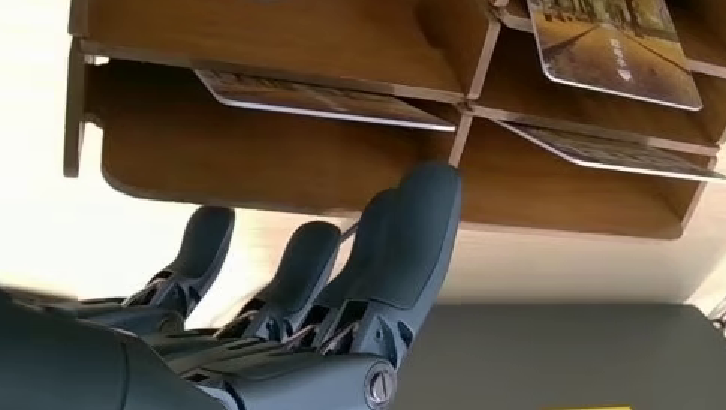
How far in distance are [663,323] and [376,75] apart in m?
0.47

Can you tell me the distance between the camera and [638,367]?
19.40 inches

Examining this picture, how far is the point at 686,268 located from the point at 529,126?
0.42m

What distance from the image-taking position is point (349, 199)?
0.18 meters

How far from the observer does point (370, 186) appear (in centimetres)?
18.8

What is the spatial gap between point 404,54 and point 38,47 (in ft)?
0.58

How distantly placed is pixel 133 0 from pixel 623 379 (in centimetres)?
43.9

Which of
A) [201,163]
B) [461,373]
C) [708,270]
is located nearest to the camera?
[201,163]

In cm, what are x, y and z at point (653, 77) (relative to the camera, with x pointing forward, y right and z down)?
(18.7, 8.2, -3.6)

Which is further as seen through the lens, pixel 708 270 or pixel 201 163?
pixel 708 270

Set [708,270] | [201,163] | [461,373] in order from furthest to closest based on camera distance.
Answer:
1. [708,270]
2. [461,373]
3. [201,163]

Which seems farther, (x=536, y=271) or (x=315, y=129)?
(x=536, y=271)

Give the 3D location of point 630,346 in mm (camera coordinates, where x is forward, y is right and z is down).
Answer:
(512, 209, 111)

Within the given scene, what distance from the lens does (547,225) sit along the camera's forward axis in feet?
0.68

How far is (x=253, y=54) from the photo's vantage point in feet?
0.54

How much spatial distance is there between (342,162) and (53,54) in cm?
16.8

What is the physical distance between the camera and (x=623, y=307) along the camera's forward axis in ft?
1.82

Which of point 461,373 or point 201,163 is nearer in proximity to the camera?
point 201,163

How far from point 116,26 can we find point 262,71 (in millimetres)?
37

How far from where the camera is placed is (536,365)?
468mm

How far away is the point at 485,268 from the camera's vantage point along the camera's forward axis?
485mm

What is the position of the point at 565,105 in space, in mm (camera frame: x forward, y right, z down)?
(204, 63, -31)

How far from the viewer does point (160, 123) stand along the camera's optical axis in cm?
17.4
